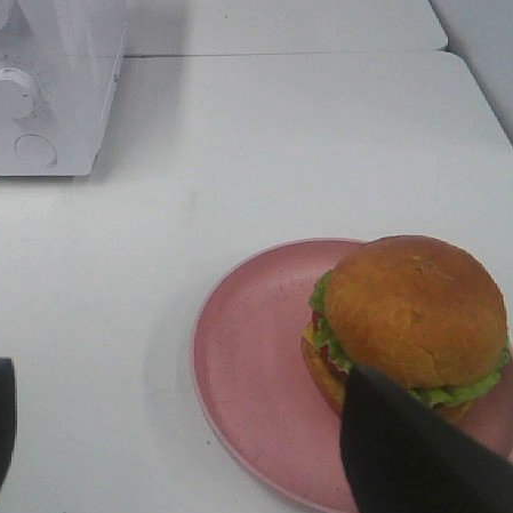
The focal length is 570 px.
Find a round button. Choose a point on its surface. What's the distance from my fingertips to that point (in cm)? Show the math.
Where the fingertips would meet: pixel (208, 445), depth ≈ 11.6 cm
Round button: pixel (33, 149), depth ≈ 50.4 cm
Forward = object depth − fingertip depth = 50.4 − 11.6 = 38.8 cm
Right of the fingertips ≈ -13.8 cm
Down from the fingertips ≈ -13.1 cm
Total distance = √(forward² + right² + down²) = √(38.8² + (-13.8)² + (-13.1)²) = 43.2 cm
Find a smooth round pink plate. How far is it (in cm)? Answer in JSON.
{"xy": [265, 408], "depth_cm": 36.9}
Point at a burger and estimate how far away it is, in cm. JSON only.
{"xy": [407, 307], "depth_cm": 32.3}
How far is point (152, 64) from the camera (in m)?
0.678
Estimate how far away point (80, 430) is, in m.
0.382
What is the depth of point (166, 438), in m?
0.368
